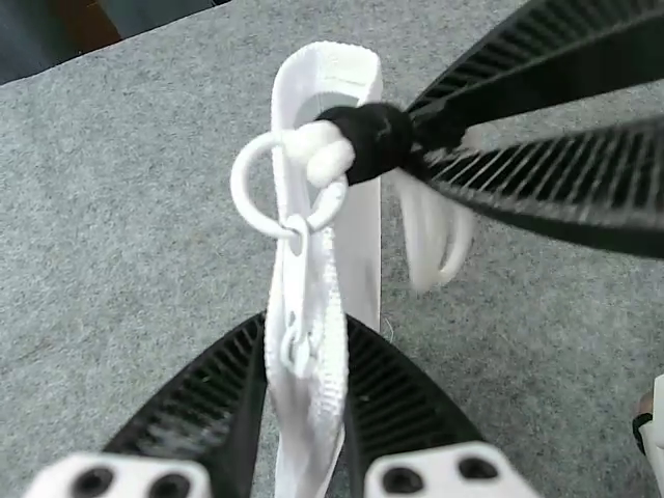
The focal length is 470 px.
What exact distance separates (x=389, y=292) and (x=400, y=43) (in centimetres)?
24.4

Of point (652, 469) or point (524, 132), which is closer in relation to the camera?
point (652, 469)

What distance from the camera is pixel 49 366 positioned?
12.79 inches

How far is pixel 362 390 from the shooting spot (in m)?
0.095

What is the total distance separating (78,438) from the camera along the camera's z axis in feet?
0.994

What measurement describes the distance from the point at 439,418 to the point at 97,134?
413 millimetres

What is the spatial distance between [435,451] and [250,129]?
0.363 metres

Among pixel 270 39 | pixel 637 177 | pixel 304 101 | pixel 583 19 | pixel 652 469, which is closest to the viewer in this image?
pixel 637 177

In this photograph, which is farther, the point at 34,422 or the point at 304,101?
the point at 34,422

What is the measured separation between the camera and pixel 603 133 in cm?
9.1

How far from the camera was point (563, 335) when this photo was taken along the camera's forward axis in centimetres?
30.9

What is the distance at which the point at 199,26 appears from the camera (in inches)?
18.29

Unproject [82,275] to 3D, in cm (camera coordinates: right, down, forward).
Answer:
(-17.9, 2.4, 35.4)

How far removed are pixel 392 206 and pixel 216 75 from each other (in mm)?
211

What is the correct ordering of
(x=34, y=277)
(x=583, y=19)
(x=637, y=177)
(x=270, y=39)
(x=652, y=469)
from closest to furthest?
(x=637, y=177)
(x=583, y=19)
(x=652, y=469)
(x=34, y=277)
(x=270, y=39)

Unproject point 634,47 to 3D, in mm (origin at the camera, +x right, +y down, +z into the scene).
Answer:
(68, -42, 102)

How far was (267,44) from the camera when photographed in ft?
1.468

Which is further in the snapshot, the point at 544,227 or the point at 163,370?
the point at 163,370

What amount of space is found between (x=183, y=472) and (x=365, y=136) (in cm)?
8.1

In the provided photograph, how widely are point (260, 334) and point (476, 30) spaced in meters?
0.418

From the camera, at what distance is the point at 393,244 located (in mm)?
345

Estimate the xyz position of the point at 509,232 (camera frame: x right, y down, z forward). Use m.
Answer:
(0.137, -0.007, 0.344)

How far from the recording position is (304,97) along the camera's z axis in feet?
0.472
